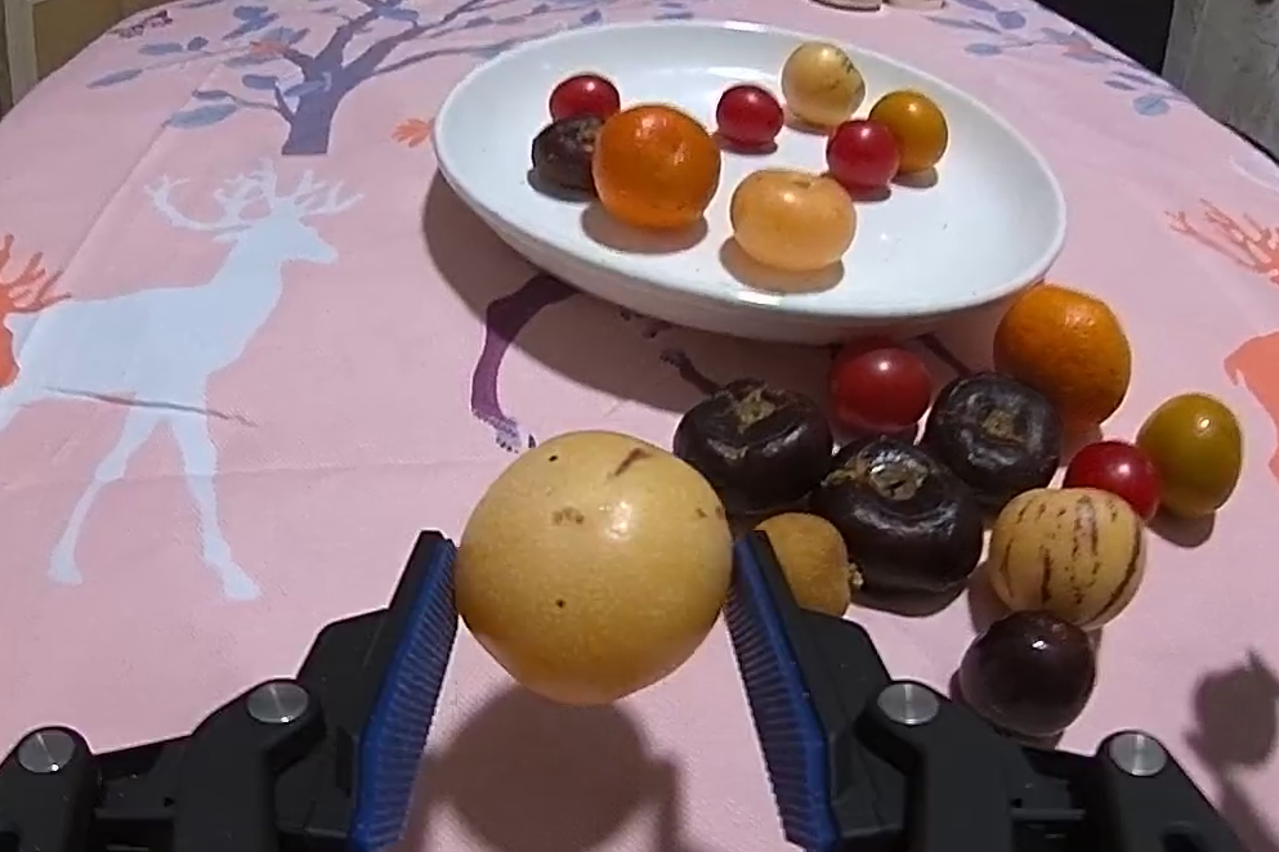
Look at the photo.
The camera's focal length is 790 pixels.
(1) To place the dark purple fruit at (755, 443) at the white plate at (962, 240), would a person move it down or up in the picture?
Solution: Up
(2) is the dark purple fruit at (755, 443) left or right of the white plate at (962, 240) in this picture?
Solution: Left
(3) quick one: does the cherry tomato at (1113, 466) move right or left to get to the round orange-yellow fruit at (598, 547)?
Solution: Left
(4) Which way in the image, up or down, should the robot move the cherry tomato at (1113, 466) to put it at the white plate at (962, 240)?
Solution: Up
